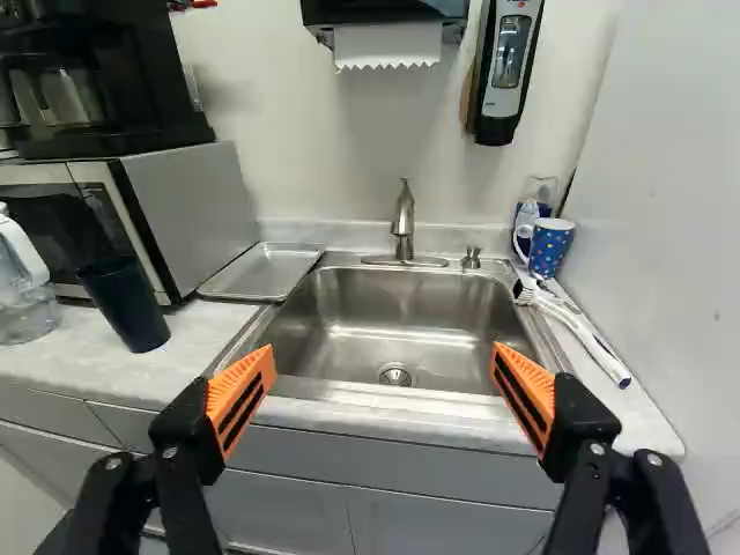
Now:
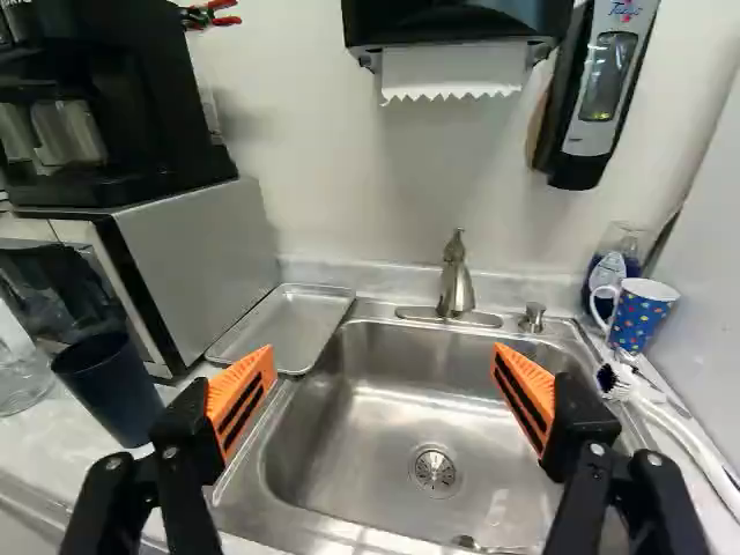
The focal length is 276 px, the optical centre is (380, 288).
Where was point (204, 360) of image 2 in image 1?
[196, 294]
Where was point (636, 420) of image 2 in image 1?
[538, 315]
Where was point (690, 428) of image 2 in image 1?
[576, 316]
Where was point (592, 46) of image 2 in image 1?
[497, 27]
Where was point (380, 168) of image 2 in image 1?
[342, 134]
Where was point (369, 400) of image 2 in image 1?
[341, 336]
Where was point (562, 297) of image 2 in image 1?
[497, 243]
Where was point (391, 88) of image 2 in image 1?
[342, 59]
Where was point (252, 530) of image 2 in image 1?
hidden
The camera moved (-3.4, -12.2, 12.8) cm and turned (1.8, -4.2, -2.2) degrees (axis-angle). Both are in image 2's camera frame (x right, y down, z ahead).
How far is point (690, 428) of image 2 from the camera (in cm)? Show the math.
Same point in image 1: (576, 316)
Lens distortion: too large to triangulate
Estimated depth ≈ 41.0 cm
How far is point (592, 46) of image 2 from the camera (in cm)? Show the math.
Same point in image 1: (497, 27)
Lens distortion: too large to triangulate
Estimated depth ≈ 41.0 cm
